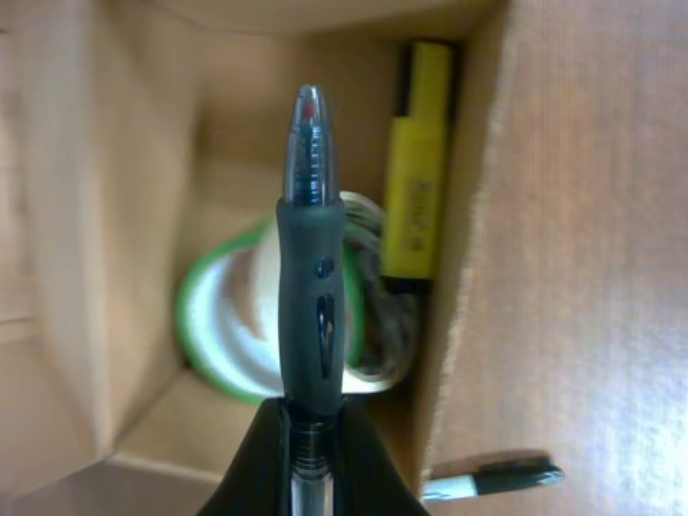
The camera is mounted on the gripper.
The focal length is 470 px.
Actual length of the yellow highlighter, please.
0.112 m
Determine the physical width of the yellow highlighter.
0.026 m
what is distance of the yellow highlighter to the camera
0.212 m
